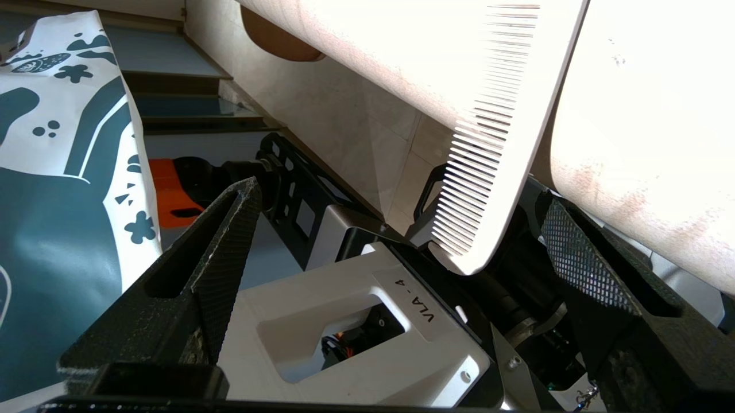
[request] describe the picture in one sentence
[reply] A white comb is seen near two black gripper fingers, with grey and black robot hardware below and a teal and white patterned fabric on the left.
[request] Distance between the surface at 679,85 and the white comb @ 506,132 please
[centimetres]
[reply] 3.7 centimetres
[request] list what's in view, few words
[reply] comb, black gripper fingers, robot hardware, patterned fabric, tiled floor
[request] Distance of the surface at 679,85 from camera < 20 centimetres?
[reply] Yes
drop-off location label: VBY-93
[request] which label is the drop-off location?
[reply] VBY-93
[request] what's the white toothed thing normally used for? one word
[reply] grooming
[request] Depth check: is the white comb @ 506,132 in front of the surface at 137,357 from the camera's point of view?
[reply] No
